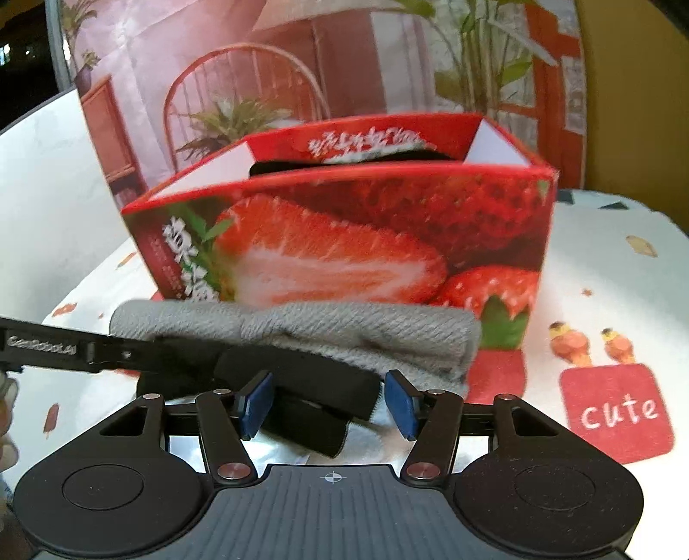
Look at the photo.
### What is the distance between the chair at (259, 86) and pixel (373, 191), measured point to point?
54.0 cm.

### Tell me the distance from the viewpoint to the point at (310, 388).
16.4 cm.

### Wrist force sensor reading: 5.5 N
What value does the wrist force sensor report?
5.5 N.

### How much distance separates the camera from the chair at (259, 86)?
51.9 cm.

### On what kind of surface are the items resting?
A white surface with small printed designs.

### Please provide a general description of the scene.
A red box with an open top and pictures of fruit on its side stands behind a folded grey cloth and a dark item. A black gripper with blue fingertips is in the foreground, and another black device labelled "GenRobot.AI" enters from the left. Behind the box is a printed backdrop showing a chair, a lamp and plants.

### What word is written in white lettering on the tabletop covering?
The word "cute" is written there in white letters.

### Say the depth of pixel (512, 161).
17.8 cm.

